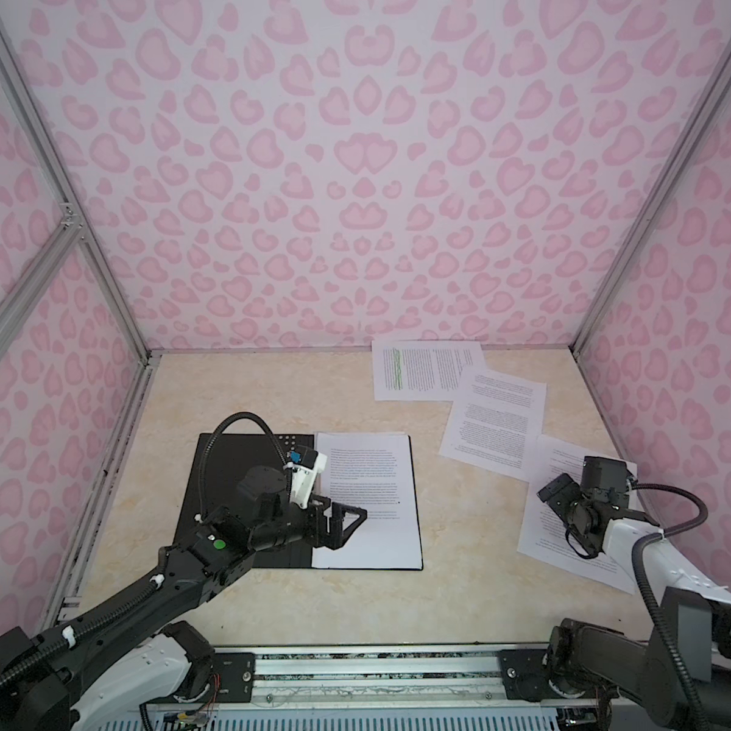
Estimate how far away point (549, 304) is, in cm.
116.3
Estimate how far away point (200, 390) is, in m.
1.159
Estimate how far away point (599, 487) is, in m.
0.705
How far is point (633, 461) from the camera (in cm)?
106.4
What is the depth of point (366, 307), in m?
1.170
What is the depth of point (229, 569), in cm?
57.8
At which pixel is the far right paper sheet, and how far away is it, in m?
(491, 407), 1.110 m
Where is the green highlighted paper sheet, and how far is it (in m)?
(402, 371), 1.190 m
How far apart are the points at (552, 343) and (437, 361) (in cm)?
34.5
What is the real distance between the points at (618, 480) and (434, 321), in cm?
62.3
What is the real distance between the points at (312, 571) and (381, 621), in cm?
15.1
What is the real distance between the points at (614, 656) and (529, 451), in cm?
51.5
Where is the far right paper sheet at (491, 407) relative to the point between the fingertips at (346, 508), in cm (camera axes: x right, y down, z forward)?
36.0, -15.8, 33.2
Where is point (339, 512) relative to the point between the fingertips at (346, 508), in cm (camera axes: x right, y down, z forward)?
-1.2, -1.9, -9.9
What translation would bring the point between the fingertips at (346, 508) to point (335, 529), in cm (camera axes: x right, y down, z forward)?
-1.7, 0.4, -10.3
